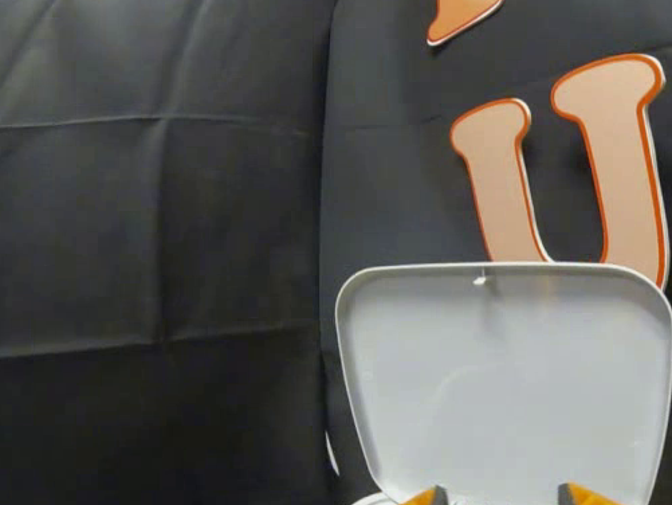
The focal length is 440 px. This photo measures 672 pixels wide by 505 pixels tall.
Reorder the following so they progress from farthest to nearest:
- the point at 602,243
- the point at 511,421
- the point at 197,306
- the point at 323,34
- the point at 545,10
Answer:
the point at 323,34 → the point at 197,306 → the point at 545,10 → the point at 602,243 → the point at 511,421

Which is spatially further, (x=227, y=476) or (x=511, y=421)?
(x=227, y=476)

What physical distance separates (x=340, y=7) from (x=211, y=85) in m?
0.354

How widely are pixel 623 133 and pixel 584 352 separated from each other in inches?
10.65

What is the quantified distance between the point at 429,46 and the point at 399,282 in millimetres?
563

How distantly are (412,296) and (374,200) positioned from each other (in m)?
0.498

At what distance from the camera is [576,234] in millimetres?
405

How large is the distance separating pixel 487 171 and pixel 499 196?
4.4 centimetres

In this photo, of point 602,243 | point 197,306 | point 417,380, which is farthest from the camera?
point 197,306

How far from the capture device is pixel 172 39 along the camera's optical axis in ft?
2.404

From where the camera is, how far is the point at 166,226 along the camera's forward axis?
2.267 ft

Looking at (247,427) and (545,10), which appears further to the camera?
(247,427)

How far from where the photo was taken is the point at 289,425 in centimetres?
78.7

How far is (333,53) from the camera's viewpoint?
2.633ft

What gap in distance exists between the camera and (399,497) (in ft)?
0.868

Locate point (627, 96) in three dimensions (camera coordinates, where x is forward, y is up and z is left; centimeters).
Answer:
(31.2, 18.1, -25.5)

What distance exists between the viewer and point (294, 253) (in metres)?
0.851

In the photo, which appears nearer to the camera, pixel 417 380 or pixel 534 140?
pixel 417 380

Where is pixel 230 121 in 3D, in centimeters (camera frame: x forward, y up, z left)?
(75.1, 27.0, 21.1)

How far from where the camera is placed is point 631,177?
1.058 feet

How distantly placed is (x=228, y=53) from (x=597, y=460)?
866mm

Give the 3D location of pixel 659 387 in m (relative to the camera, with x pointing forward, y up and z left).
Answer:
(0.163, -0.079, -0.162)

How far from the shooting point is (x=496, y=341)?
0.218 m
